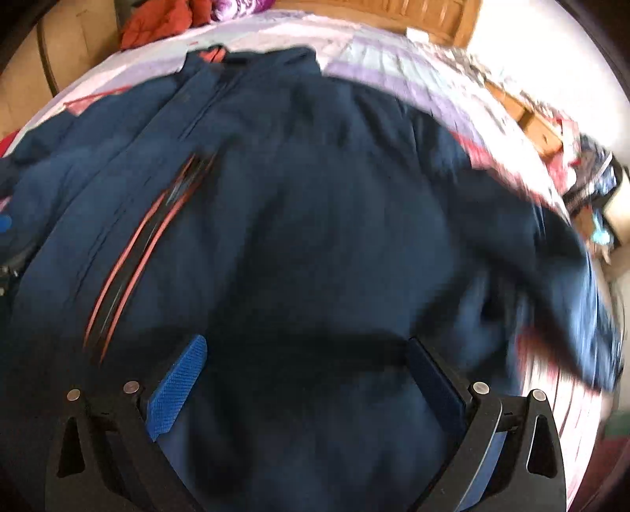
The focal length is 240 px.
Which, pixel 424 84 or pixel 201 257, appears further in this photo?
pixel 424 84

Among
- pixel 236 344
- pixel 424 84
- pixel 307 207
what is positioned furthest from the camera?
pixel 424 84

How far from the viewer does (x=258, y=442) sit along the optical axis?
8.6cm

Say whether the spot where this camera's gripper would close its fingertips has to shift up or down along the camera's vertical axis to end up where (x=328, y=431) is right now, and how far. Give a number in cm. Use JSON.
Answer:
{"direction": "down", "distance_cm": 3.8}

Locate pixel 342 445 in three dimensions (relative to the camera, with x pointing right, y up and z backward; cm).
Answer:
(1.6, -8.1, -8.7)

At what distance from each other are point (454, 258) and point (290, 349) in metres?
0.110

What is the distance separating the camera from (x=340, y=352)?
10.8 centimetres

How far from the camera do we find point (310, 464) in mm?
82

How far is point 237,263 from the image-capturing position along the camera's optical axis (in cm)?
12.3

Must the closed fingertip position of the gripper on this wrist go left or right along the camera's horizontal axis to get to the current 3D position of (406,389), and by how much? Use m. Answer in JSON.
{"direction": "right", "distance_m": 0.046}

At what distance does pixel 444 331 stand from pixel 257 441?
0.108m

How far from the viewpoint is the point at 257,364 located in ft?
0.347

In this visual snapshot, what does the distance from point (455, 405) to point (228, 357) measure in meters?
0.101

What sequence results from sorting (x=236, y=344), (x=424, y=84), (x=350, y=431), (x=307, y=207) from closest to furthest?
(x=350, y=431) < (x=236, y=344) < (x=307, y=207) < (x=424, y=84)

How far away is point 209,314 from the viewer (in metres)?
0.112

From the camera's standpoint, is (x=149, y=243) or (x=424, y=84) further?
(x=424, y=84)

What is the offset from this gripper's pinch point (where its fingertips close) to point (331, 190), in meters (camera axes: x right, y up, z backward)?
(0.013, 0.081, -0.010)

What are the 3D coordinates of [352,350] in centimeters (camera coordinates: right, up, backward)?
(2.1, -4.0, -10.8)

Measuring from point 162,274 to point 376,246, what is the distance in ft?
0.386

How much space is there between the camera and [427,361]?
0.283ft

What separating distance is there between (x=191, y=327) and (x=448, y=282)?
14.2 centimetres

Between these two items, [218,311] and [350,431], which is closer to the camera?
[350,431]

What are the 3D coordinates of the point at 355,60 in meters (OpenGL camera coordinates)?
(0.117, 0.505, -0.431)

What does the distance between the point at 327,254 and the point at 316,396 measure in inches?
2.75

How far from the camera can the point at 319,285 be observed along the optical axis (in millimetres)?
116

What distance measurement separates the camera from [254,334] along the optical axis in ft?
0.360

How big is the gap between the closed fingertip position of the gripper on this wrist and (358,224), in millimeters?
65
